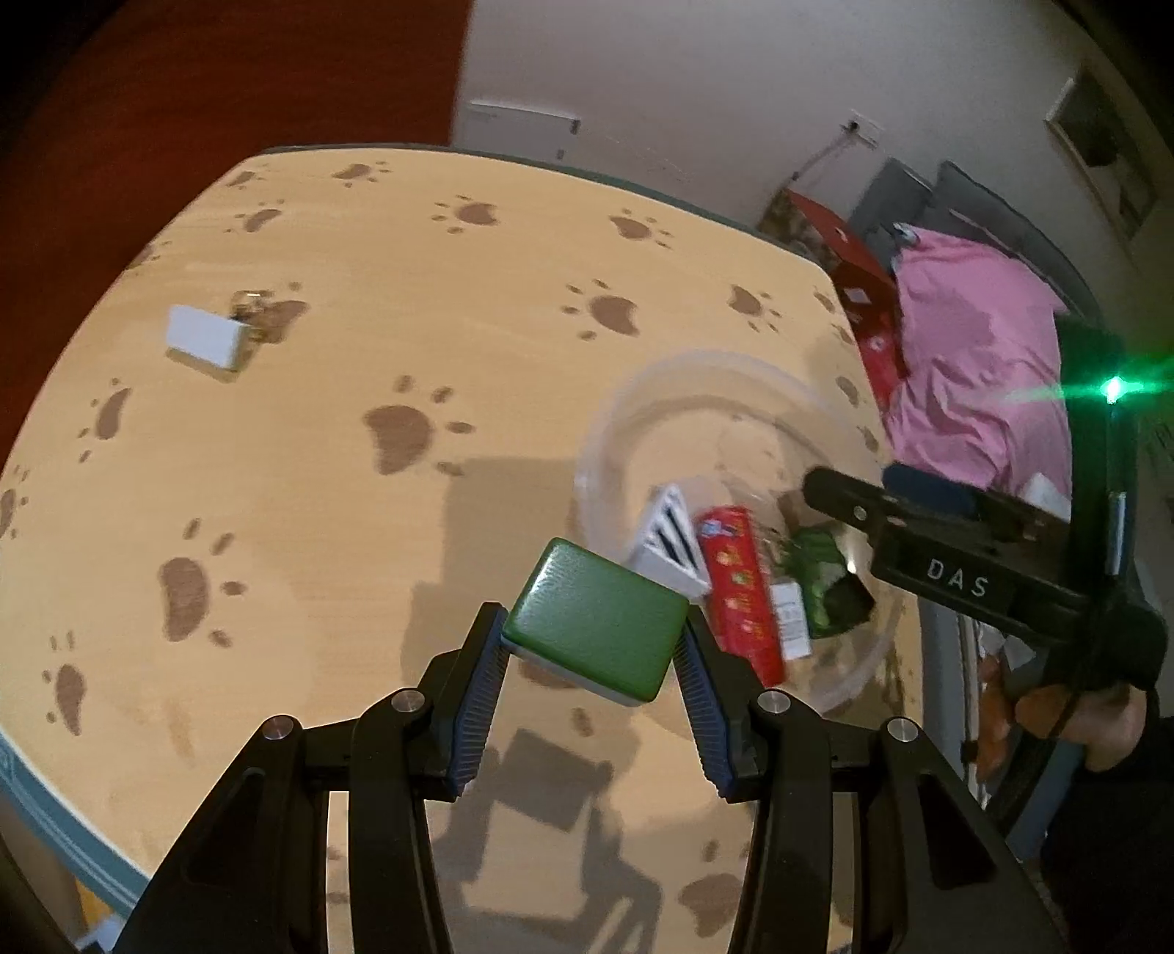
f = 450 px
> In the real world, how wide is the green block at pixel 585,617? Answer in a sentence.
The span of the green block at pixel 585,617 from edge to edge is 1.5 inches.
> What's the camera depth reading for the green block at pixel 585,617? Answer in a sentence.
Seen from the camera, the green block at pixel 585,617 lies at a depth of 4.0 inches.
